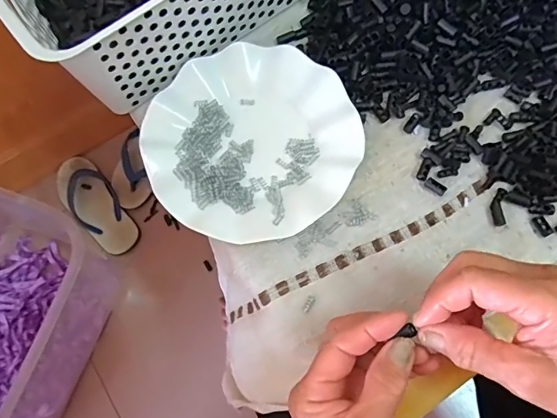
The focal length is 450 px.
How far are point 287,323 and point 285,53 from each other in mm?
242

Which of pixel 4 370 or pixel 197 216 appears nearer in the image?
pixel 197 216

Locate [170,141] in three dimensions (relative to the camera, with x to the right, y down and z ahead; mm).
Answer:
(-97, -60, 405)

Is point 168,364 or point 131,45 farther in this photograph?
point 168,364

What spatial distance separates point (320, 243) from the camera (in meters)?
0.383

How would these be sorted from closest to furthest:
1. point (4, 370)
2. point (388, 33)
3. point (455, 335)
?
point (455, 335) → point (388, 33) → point (4, 370)

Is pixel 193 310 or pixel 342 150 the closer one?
pixel 342 150

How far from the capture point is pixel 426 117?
1.337 ft

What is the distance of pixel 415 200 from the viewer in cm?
39.0

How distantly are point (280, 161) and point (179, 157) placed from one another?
89mm

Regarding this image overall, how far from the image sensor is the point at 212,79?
425 mm

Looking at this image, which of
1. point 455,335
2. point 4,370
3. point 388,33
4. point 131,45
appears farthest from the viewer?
point 4,370

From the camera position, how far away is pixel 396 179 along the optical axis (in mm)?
397

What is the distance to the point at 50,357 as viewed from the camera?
2.636 feet

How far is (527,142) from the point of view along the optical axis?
15.27 inches

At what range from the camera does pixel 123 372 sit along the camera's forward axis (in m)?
0.833

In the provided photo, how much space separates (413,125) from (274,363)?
0.240 m

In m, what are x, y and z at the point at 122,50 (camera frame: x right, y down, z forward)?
(-0.121, -0.123, 0.353)

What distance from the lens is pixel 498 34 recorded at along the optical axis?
41.4 centimetres

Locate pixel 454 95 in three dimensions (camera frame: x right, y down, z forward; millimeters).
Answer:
(159, -103, 410)

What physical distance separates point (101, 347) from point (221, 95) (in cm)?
61.7

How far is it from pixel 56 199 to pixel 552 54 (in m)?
0.878

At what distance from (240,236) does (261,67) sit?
6.55 inches
